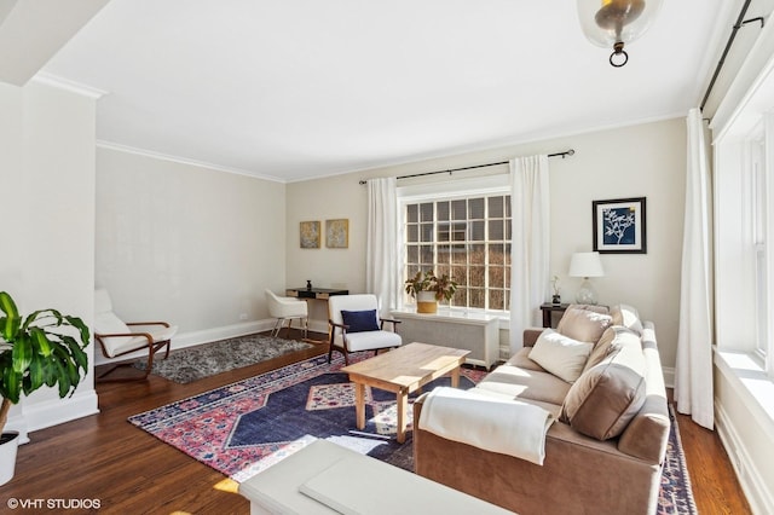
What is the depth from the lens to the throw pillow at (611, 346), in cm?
239.6
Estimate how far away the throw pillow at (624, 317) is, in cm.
296.7
